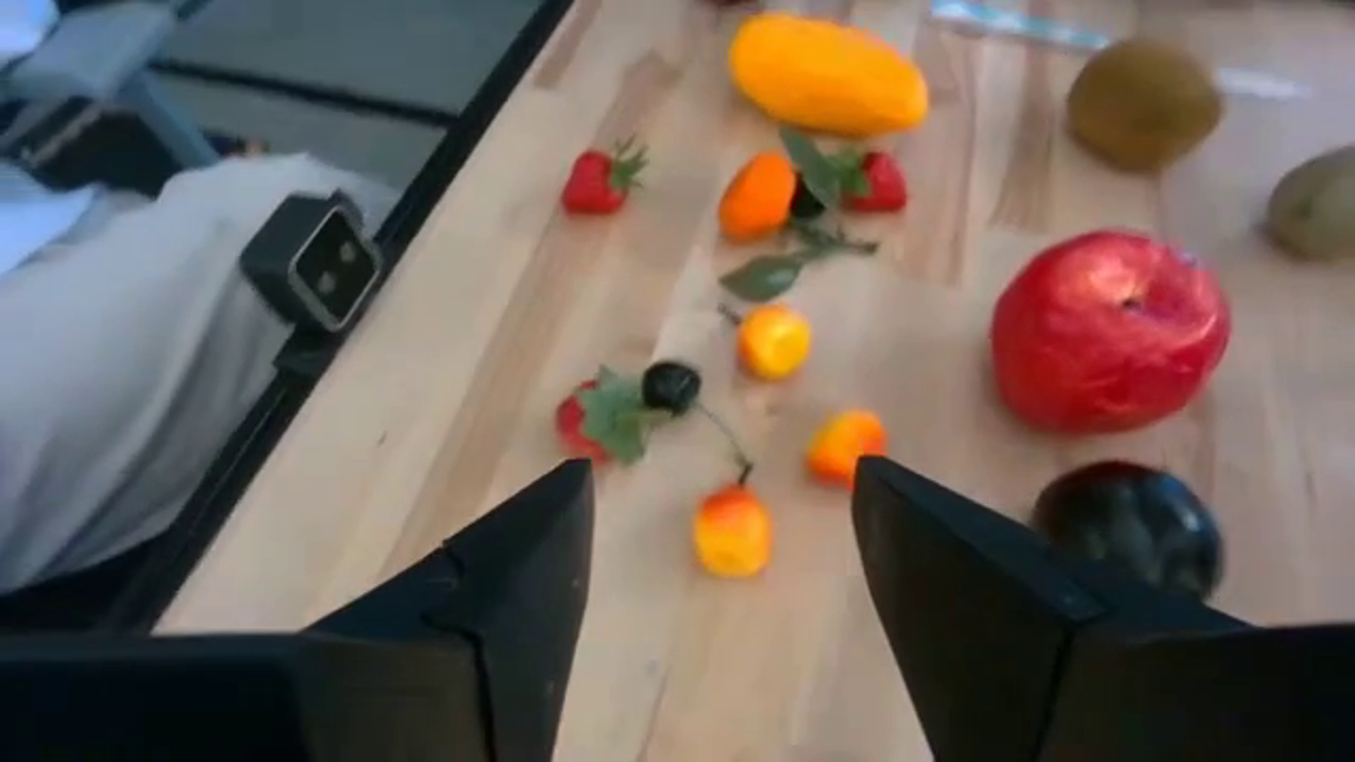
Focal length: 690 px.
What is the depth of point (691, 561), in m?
0.262
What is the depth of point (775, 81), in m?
0.373
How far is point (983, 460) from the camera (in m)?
0.283
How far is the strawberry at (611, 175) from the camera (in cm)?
34.5
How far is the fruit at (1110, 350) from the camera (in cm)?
25.7
